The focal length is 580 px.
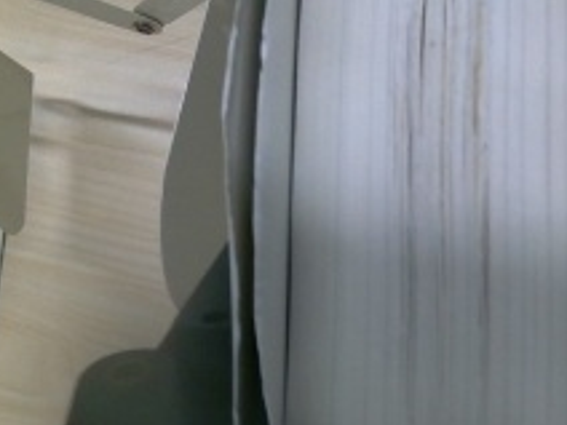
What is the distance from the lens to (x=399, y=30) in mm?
68

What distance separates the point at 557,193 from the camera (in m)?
0.063

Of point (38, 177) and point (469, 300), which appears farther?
point (38, 177)

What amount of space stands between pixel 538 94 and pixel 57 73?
28.8cm

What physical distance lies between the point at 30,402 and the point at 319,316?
0.853 feet

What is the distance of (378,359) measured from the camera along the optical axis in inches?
2.59

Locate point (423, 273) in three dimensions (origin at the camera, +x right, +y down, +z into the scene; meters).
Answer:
(0.016, 0.007, 0.065)

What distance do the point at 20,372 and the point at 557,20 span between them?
0.288 meters

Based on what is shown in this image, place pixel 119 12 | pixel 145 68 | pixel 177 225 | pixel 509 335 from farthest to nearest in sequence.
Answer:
pixel 145 68
pixel 119 12
pixel 177 225
pixel 509 335

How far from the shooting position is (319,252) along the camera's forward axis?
2.68 inches

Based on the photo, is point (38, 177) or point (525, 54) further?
point (38, 177)

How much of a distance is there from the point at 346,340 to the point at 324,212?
0.015 m

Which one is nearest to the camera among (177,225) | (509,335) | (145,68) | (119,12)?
(509,335)

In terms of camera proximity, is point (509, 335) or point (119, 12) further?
point (119, 12)

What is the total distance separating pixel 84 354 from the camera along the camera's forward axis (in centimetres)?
28.5

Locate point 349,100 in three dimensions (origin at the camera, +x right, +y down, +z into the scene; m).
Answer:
(0.008, -0.013, 0.068)

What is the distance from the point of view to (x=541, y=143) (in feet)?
0.209

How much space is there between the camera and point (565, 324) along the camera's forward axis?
0.202ft

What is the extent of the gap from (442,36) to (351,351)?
39mm

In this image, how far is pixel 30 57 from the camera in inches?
12.37

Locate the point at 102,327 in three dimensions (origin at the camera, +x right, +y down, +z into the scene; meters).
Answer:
(-0.082, 0.054, 0.285)

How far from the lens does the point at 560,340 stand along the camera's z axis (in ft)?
0.202

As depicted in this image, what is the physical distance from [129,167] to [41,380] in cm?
10.8
